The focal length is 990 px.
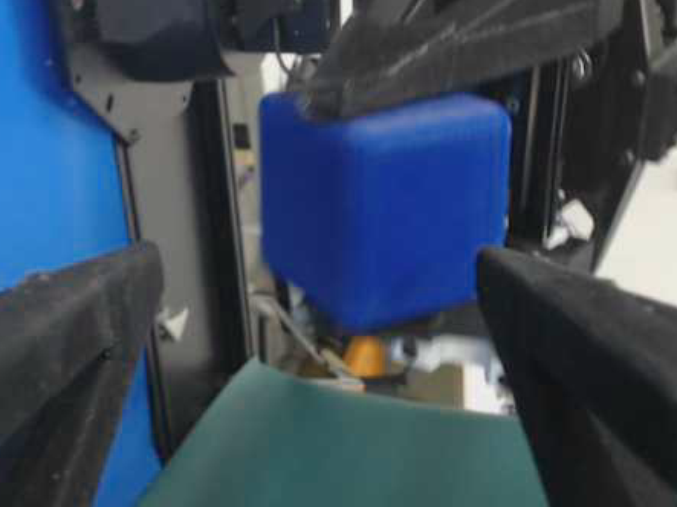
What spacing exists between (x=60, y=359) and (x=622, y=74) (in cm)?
22.8

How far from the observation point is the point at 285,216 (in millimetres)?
222

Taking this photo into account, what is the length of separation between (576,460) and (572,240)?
0.593 ft

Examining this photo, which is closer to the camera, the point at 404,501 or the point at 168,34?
the point at 168,34

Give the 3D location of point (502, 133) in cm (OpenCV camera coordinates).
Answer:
(3.7, -2.7, 22.2)

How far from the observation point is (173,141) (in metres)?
0.712

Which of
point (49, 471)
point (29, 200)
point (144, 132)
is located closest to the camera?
point (49, 471)

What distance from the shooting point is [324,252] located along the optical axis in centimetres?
21.1

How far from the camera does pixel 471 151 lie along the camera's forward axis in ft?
0.710

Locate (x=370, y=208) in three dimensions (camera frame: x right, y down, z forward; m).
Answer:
(0.007, -0.009, 0.203)

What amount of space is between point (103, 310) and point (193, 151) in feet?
2.061

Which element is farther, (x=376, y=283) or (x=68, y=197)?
(x=68, y=197)

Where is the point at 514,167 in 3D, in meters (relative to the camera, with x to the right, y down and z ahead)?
(0.051, -0.025, 0.291)

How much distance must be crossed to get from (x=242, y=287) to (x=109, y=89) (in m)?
0.270

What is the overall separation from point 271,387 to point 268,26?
0.369 metres

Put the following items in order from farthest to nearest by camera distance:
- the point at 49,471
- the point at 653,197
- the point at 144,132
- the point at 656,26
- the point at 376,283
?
the point at 653,197
the point at 144,132
the point at 656,26
the point at 376,283
the point at 49,471

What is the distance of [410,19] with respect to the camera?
0.827 ft

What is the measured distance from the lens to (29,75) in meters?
0.547

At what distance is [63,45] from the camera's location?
551 mm

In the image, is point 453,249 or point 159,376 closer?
point 453,249

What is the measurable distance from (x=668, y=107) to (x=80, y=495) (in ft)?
0.758

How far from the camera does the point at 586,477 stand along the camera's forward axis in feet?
0.401

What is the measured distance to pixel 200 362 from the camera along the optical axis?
0.797 metres
